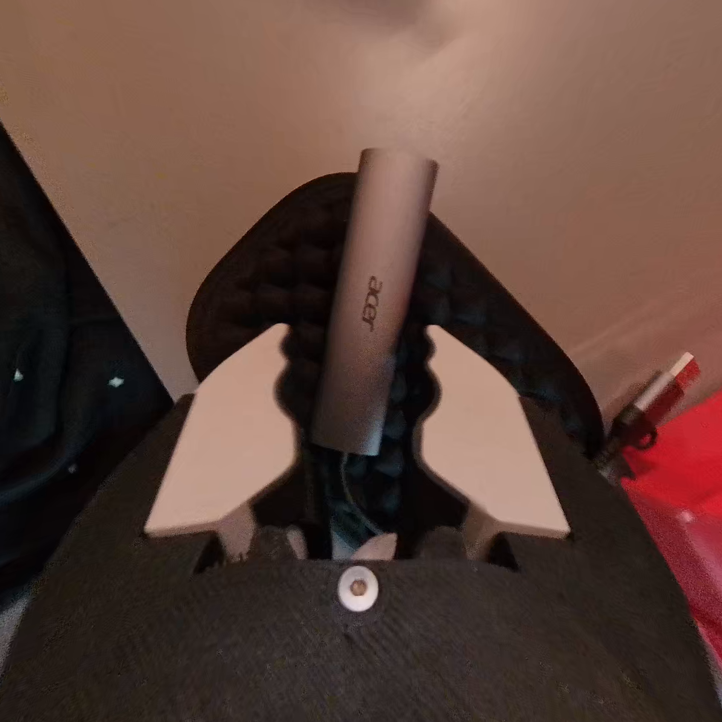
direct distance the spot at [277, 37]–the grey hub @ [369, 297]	12.9cm
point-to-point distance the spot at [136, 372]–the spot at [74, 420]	4.5cm
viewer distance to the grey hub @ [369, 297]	12.0cm
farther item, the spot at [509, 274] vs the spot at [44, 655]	The spot at [509, 274]
